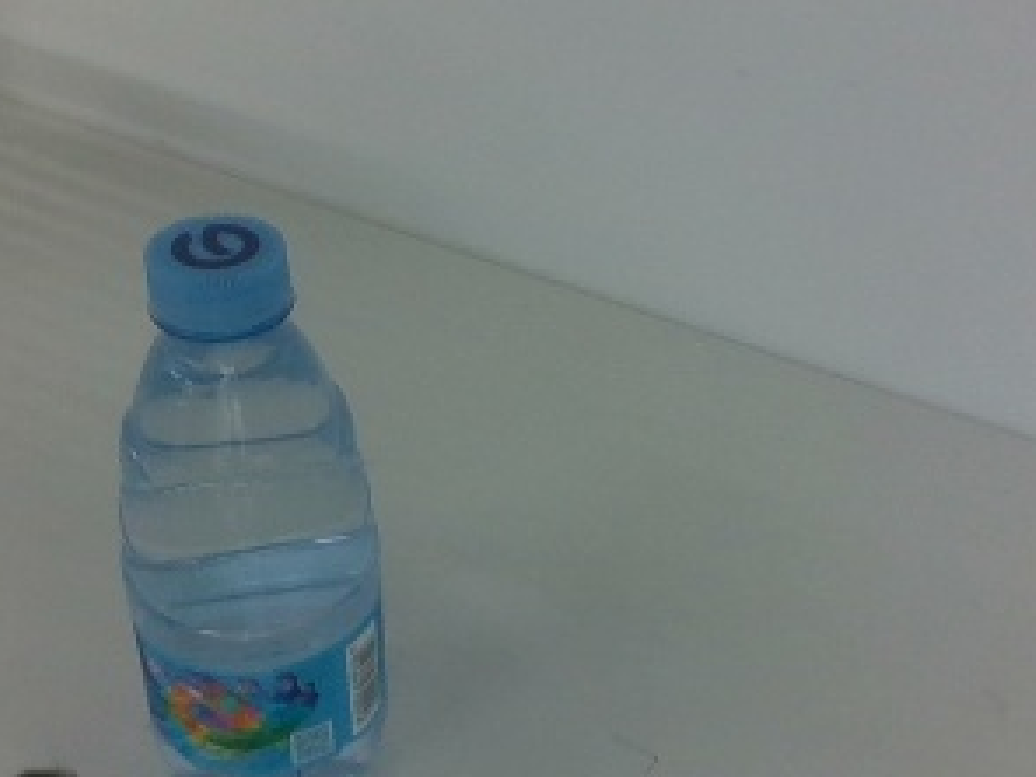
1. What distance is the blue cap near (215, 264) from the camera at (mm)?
Along the camera's viewing axis, the blue cap near (215, 264) is 342 millimetres out.
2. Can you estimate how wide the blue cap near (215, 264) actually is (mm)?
A grasp on the blue cap near (215, 264) requires a jaw opening of about 30 millimetres.
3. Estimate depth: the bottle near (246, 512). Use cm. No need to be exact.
Looking through the camera, the bottle near (246, 512) is about 37 centimetres away.
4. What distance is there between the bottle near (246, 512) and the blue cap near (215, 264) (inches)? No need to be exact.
The distance separating the bottle near (246, 512) and the blue cap near (215, 264) is roughly 2 inches.
